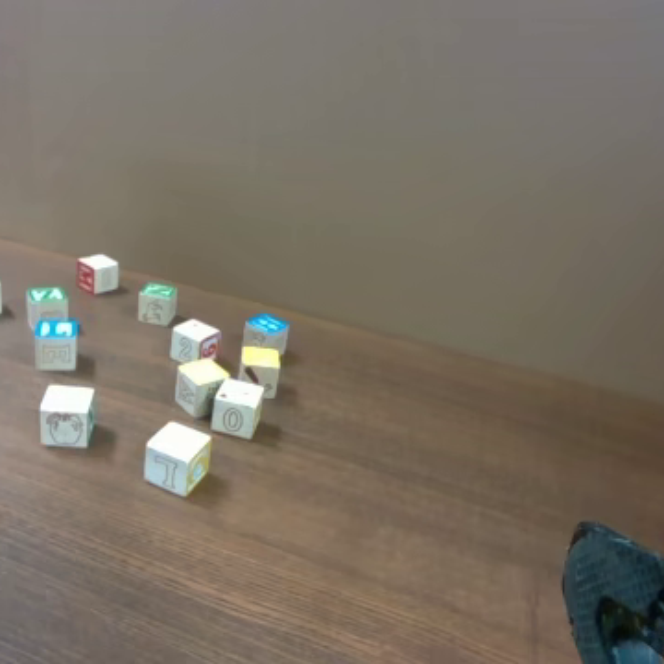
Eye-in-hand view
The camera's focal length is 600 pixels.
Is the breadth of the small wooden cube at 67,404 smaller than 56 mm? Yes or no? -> Yes
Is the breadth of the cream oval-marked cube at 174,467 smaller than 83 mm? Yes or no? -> Yes
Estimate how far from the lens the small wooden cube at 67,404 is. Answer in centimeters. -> 38.5 cm, roughly.
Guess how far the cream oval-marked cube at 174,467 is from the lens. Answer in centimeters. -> Roughly 35.9 cm.
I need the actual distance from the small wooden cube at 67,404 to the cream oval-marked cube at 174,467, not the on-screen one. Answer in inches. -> About 3.4 in apart.
